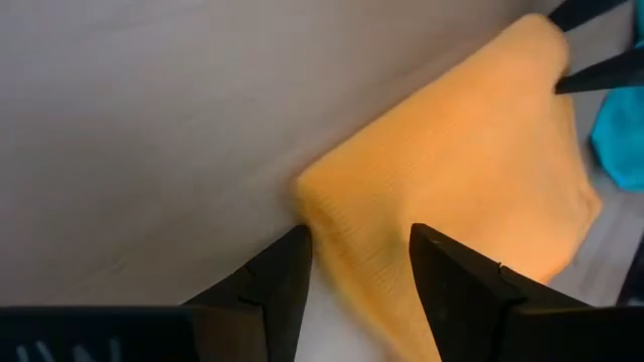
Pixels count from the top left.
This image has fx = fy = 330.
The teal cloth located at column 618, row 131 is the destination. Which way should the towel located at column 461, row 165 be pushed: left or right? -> right
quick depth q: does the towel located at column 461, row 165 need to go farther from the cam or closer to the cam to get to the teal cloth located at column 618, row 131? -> farther
